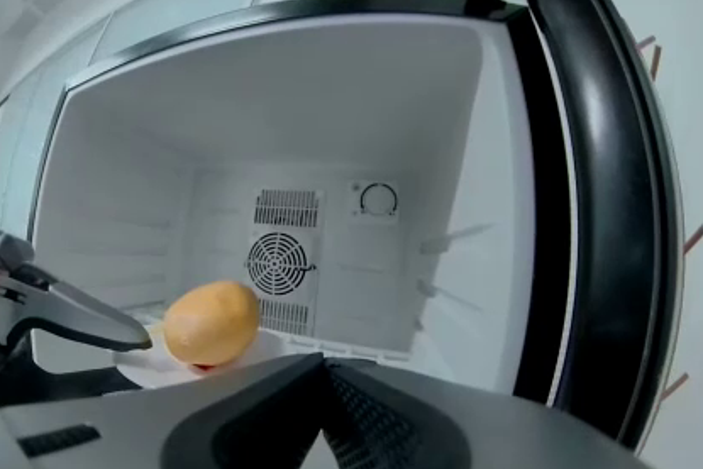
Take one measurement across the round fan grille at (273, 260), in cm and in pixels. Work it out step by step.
Actual size ≈ 8.2 cm
Edge pixels: (254, 241), (298, 285)
Apparent size = √((298 − 254)² + (285 − 241)²) = 62 px
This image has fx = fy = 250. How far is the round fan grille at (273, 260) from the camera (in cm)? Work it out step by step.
Depth = focal length × actual size ÷ apparent size = 250 × 8.2 ÷ 62 = 33.1 cm
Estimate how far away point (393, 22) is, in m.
0.11
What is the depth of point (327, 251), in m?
0.31
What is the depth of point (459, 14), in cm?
10.0
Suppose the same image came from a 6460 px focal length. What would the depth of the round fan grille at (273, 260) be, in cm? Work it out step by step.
Depth = focal length × actual size ÷ apparent size = 6460 × 8.2 ÷ 62 = 854.4 cm
